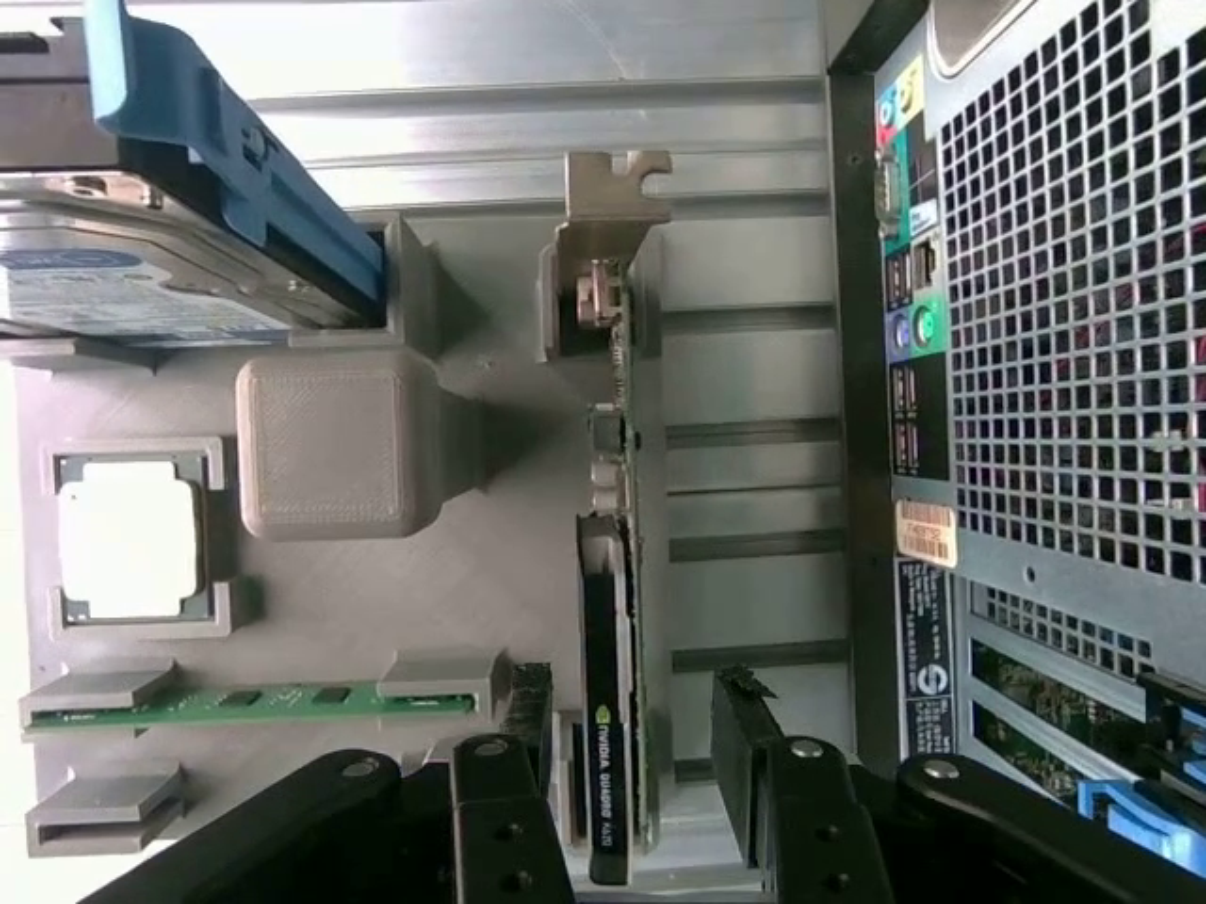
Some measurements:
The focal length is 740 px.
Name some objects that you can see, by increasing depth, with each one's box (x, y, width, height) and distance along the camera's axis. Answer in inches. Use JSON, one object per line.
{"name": "computer processor", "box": [0, 0, 384, 347], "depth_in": 4.3}
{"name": "gray plastic box", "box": [236, 348, 245, 193], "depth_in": 4.4}
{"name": "silver hard drive", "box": [0, 171, 358, 176], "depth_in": 5.1}
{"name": "computer processor", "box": [57, 461, 147, 157], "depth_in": 9.1}
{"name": "green RAM stick", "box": [26, 682, 449, 51], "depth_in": 9.3}

